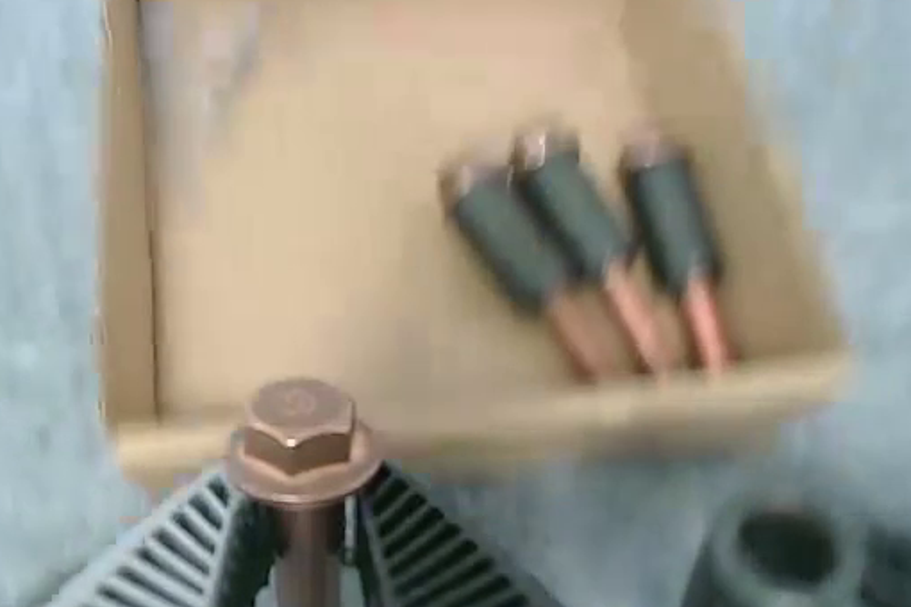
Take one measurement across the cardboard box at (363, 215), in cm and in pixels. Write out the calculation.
Physical size ≈ 17.3 cm
Endpoints: (102, 215), (799, 215)
Size in the image = 799 - 102 = 697 px
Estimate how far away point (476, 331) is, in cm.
23.0
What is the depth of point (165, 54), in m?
0.280
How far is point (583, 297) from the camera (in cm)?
22.0
